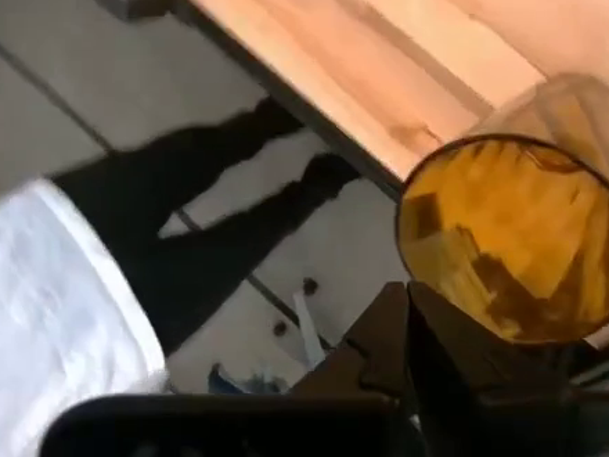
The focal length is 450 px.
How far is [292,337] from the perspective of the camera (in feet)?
6.89

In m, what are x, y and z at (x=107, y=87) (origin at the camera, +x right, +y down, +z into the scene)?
(-0.826, -0.597, 2.023)

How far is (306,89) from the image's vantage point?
37.0 cm

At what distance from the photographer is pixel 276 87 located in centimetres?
38.7

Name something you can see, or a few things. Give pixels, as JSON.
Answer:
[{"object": "upright cup", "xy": [522, 243]}]

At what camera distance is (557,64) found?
0.825ft

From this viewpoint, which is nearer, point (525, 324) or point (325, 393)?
point (325, 393)

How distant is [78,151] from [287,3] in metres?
2.37

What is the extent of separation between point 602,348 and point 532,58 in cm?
21.6

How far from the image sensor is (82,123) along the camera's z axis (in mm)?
2280

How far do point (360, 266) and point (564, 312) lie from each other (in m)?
1.51

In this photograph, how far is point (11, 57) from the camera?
2.34 metres

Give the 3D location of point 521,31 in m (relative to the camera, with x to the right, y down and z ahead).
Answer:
(0.131, -0.120, 0.255)

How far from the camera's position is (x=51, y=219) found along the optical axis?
2.512ft

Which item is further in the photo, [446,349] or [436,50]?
[436,50]

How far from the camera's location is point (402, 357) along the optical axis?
6.6 centimetres

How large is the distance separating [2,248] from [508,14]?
2.468 ft

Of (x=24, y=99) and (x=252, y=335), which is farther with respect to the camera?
(x=24, y=99)
